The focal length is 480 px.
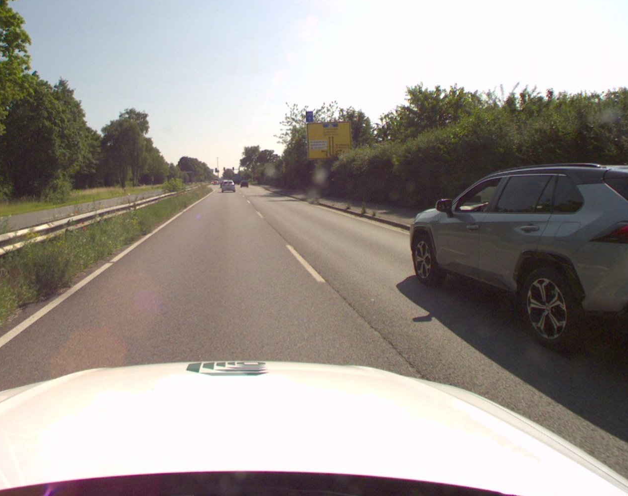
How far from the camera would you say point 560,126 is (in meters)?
13.1

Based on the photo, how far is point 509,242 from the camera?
17.6 ft

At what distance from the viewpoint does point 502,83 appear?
19065 mm

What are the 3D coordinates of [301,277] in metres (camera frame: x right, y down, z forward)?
(-0.25, 0.44, 7.73)

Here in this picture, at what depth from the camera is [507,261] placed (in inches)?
217

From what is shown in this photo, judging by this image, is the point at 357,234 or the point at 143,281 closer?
the point at 143,281

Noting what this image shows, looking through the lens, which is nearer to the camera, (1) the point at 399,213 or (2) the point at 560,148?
(2) the point at 560,148

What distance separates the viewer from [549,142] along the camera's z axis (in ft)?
45.5

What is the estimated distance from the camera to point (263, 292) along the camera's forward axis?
22.2 feet

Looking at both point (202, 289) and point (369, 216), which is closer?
point (202, 289)

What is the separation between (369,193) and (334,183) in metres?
10.0

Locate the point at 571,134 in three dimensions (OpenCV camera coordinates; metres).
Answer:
(6.01, -2.78, 12.79)

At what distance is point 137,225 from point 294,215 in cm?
861

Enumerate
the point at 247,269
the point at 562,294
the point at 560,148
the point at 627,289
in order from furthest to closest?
the point at 560,148 → the point at 247,269 → the point at 562,294 → the point at 627,289

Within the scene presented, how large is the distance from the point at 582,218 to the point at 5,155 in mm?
43352

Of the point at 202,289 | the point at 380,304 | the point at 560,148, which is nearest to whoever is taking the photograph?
the point at 380,304

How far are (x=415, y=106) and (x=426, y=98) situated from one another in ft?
3.97

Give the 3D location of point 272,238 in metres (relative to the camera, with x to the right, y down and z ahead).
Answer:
(-1.15, -0.27, 12.65)

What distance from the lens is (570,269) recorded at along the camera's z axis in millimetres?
4609

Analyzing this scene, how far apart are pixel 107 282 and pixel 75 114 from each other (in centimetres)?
4465

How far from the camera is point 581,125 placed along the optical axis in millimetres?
12575

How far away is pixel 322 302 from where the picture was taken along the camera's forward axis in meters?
6.30

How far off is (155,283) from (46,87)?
1594 inches
